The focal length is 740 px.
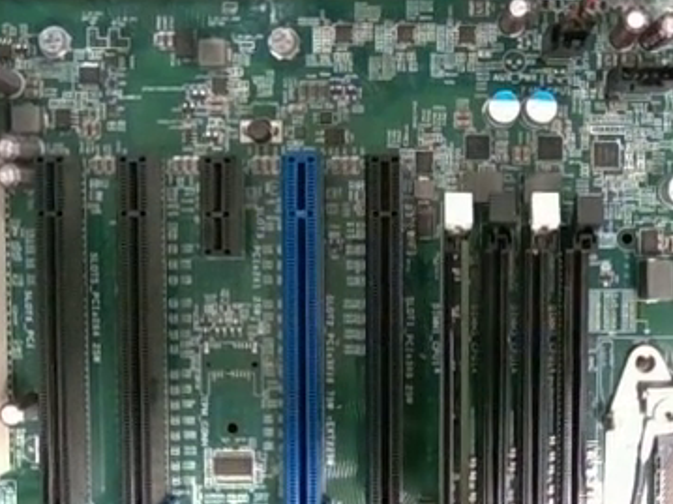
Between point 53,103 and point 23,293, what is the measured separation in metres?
0.05

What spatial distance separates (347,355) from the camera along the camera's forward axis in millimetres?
193

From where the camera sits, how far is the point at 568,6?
0.611 feet

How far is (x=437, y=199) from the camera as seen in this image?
191 millimetres

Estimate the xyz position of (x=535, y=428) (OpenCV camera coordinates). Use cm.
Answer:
(5.1, 4.5, 18.4)

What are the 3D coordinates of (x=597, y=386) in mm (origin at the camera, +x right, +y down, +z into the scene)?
(68, 35, 187)

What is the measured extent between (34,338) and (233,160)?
0.231 feet

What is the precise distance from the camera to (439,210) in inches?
7.49

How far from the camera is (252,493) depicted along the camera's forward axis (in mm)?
195

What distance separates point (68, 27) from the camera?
0.20 meters

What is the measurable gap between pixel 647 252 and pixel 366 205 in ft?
0.24

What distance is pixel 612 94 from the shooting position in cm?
18.5

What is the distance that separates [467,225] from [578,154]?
0.130ft

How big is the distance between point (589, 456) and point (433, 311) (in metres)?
0.06

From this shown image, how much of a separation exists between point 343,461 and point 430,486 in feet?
0.08

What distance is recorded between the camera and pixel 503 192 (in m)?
0.17

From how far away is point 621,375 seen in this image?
18.6 centimetres

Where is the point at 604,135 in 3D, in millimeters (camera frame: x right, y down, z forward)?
(70, -30, 186)
